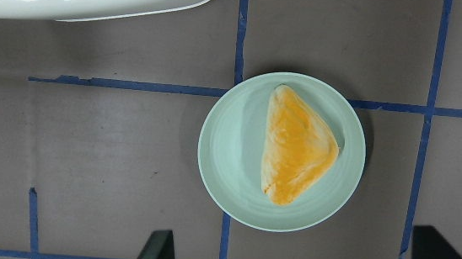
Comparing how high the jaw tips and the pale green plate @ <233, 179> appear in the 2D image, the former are lower.
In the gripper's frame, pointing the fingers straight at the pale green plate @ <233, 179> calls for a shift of 4.8 centimetres to the left and 7.8 centimetres down.
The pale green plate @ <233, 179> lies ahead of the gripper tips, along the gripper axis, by 32.3 centimetres.
